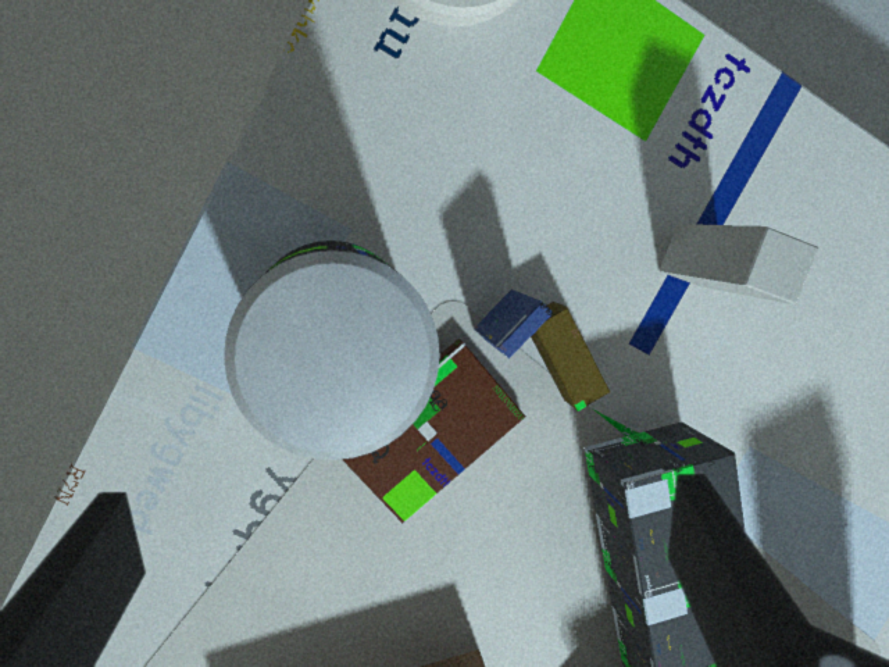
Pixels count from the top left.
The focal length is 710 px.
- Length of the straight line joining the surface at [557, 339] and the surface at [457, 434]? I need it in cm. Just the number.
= 6.9
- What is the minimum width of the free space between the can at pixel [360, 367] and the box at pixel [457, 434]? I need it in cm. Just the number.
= 1.3
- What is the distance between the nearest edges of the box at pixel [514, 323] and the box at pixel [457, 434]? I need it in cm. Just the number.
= 0.9
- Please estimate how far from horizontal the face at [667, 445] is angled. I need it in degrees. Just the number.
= 90
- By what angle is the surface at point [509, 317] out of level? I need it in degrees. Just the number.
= 90
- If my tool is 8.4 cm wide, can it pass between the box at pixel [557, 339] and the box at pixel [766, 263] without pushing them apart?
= nope
